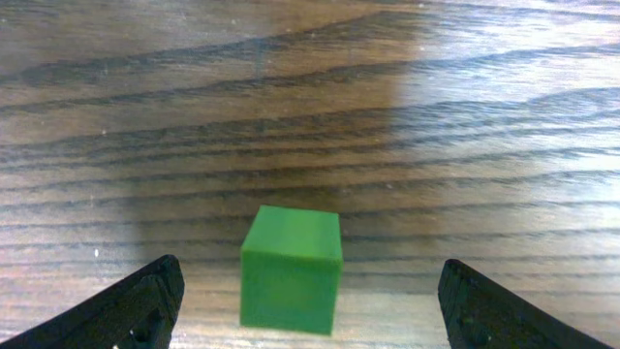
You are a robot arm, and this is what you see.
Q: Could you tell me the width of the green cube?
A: 26 millimetres
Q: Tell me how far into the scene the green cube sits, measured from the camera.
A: Close to 81 millimetres.
